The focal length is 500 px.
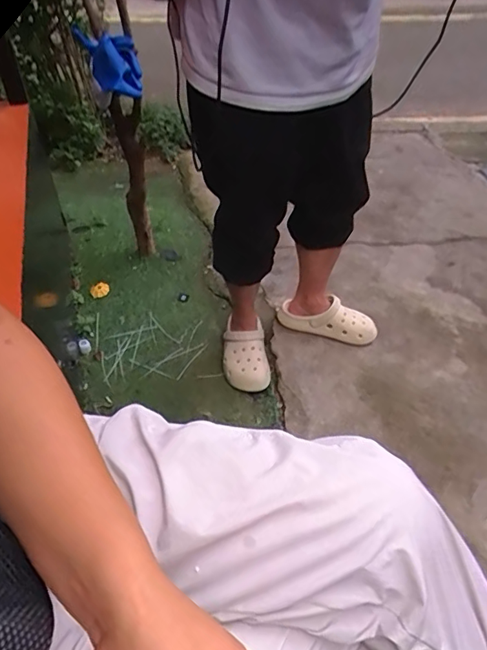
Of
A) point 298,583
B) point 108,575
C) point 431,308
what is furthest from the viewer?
point 431,308

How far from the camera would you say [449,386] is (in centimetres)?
126.2

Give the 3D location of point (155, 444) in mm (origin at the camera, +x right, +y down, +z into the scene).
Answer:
(-74, 100, 415)

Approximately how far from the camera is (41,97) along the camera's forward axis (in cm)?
217.3

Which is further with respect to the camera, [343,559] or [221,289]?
[221,289]

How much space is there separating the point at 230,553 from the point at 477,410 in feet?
3.292

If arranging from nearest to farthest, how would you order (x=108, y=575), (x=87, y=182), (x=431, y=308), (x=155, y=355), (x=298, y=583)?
(x=108, y=575) < (x=298, y=583) < (x=155, y=355) < (x=431, y=308) < (x=87, y=182)

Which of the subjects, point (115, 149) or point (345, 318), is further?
point (115, 149)

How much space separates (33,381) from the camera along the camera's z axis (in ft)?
1.078

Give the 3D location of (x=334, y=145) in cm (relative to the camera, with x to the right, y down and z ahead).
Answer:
(16.8, -33.0, 91.4)

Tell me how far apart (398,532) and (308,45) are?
65.7 cm

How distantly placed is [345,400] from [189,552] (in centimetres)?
90.3

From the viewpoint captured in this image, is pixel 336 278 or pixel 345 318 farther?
pixel 336 278

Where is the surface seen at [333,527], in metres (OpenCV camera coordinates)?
(0.068, 0.152, 0.374)

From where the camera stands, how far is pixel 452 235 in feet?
6.066

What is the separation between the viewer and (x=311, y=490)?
1.257ft

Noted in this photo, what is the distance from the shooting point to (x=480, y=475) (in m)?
1.068

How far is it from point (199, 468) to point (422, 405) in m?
0.941

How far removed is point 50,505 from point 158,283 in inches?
50.65

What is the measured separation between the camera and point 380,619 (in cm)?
39.2

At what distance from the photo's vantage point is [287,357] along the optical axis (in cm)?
131.6

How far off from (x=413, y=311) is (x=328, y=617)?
1.239m

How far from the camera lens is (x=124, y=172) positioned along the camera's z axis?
8.047 feet
